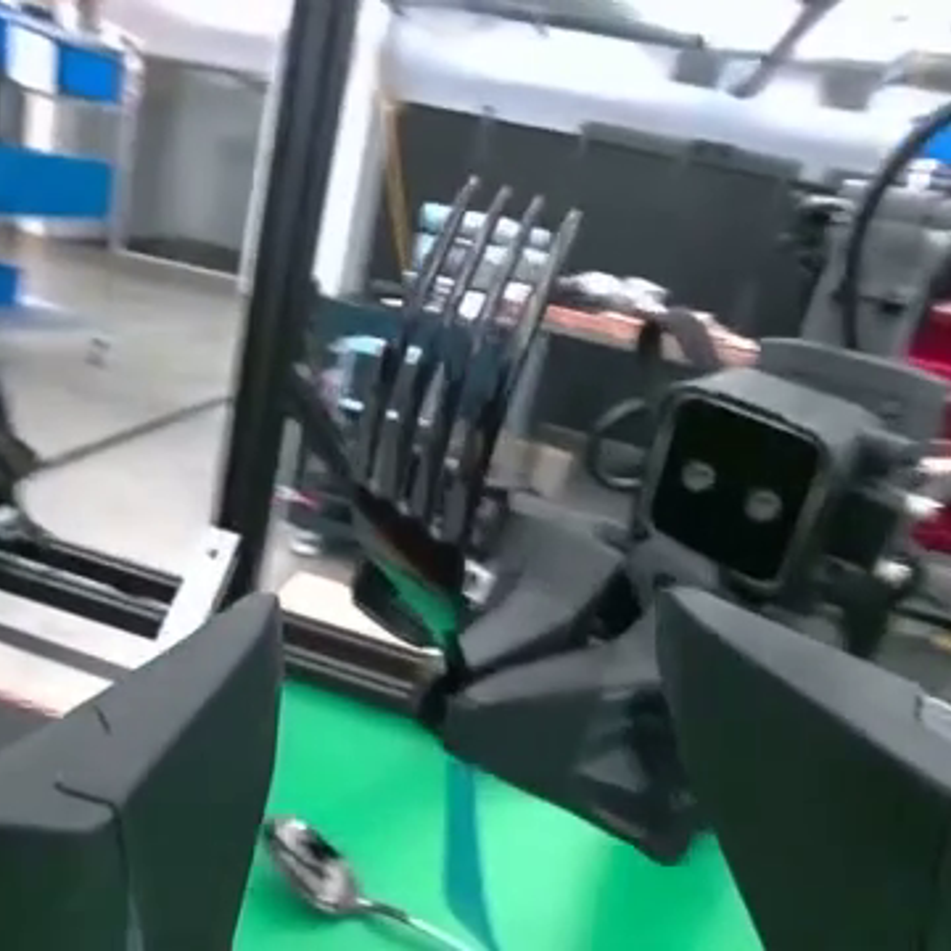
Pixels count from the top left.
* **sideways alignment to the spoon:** Left 0.05 meters.
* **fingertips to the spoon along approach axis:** 0.24 meters.
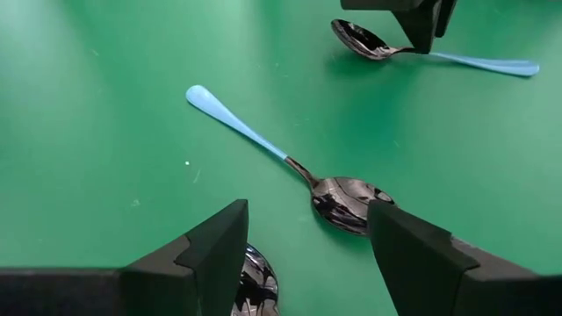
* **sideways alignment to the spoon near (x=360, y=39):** Right 0.06 meters.
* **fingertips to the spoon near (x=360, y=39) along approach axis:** 0.19 meters.
